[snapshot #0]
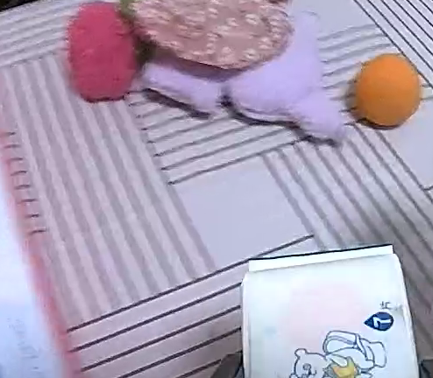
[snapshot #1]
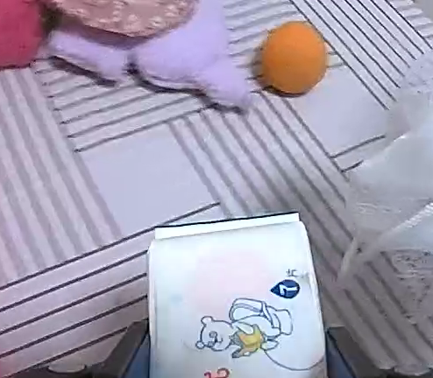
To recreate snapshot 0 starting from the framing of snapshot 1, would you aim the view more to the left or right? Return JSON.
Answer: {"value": "left"}
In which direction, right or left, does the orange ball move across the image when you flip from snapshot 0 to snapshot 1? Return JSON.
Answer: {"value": "left"}
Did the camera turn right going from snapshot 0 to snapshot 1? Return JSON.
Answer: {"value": "yes"}
